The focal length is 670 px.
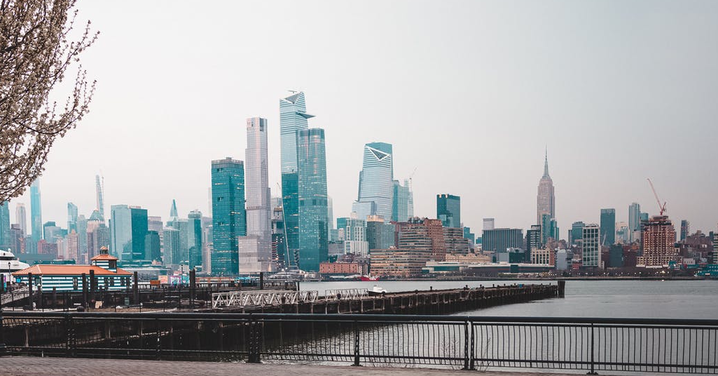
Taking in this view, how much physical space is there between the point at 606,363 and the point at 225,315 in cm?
904

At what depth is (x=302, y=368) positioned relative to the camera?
14.9 meters

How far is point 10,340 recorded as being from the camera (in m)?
30.4

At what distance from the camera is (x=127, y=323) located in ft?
119

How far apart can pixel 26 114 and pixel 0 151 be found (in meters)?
1.02

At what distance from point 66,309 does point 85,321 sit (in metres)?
23.5

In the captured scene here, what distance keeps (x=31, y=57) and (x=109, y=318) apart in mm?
7273

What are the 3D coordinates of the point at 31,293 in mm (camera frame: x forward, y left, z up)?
(55602, 27709, -8908)

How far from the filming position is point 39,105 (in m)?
15.1

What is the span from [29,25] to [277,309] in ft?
150

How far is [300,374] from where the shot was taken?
45.2 ft

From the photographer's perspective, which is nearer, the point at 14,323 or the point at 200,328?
the point at 14,323

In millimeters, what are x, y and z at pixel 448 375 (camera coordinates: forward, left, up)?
(13724, -1849, -3870)

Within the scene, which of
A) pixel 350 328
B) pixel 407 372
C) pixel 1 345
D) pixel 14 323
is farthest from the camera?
pixel 350 328

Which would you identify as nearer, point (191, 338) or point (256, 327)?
point (256, 327)

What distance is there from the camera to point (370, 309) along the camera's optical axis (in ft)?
238

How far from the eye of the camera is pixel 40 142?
15.4 metres

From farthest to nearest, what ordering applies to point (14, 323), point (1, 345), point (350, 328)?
point (350, 328) > point (14, 323) > point (1, 345)

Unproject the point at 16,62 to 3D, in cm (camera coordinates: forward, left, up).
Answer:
(1382, 716, 261)

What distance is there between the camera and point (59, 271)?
68328mm

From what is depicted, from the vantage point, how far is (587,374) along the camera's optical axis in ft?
47.7

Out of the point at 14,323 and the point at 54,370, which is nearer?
the point at 54,370

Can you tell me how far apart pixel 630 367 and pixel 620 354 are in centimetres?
724
